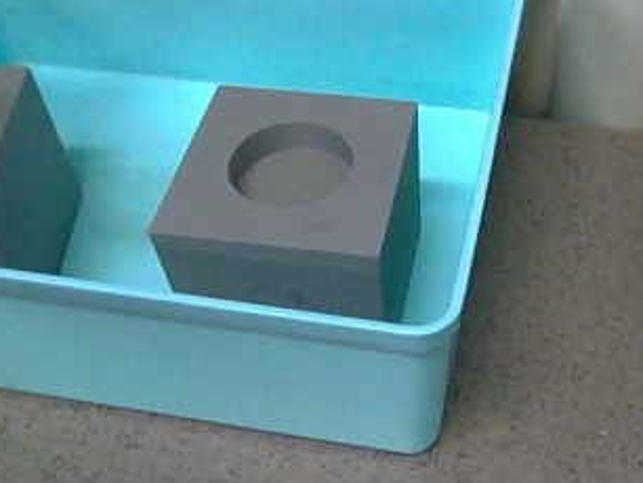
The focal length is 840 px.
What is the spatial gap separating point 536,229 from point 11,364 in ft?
0.81

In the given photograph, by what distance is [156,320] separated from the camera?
29.1cm

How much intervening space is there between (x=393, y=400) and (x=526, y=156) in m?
0.20

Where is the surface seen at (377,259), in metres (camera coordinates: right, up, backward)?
(0.021, -0.007, -0.305)

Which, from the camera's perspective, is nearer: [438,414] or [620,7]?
[438,414]

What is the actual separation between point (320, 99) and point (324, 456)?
15.1cm

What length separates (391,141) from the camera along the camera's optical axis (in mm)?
346

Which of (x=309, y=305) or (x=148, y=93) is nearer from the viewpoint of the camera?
(x=309, y=305)

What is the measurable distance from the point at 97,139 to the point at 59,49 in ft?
0.24

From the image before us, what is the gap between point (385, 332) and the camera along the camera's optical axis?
0.853 feet

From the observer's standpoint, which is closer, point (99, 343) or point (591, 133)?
point (99, 343)

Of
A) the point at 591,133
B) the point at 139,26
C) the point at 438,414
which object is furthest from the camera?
the point at 139,26

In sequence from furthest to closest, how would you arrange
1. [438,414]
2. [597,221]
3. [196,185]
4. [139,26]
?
1. [139,26]
2. [597,221]
3. [196,185]
4. [438,414]

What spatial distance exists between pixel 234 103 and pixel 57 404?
5.93 inches

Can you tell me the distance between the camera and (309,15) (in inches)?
18.23

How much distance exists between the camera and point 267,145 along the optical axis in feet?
1.19

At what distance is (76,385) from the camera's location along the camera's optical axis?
354 millimetres

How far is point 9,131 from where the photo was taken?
387 millimetres

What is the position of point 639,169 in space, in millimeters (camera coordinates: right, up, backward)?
(170, 39, -436)

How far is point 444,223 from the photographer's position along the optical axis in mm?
421

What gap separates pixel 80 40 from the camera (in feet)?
1.70

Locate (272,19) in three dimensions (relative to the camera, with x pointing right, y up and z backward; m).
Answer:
(-0.025, 0.118, -0.472)

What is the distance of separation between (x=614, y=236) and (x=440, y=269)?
0.296 feet
